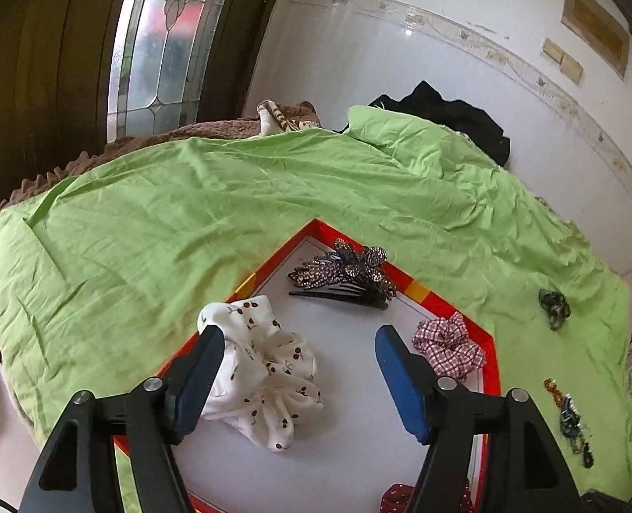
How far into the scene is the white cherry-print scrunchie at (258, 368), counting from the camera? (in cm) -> 13.1cm
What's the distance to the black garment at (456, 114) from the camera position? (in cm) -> 60.0cm
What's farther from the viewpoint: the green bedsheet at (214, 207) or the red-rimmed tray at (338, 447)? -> the green bedsheet
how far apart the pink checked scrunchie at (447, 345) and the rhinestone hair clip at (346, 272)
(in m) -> 0.124m
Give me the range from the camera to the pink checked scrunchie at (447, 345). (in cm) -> 22.7cm
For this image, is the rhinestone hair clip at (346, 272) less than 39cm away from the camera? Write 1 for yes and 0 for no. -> 1
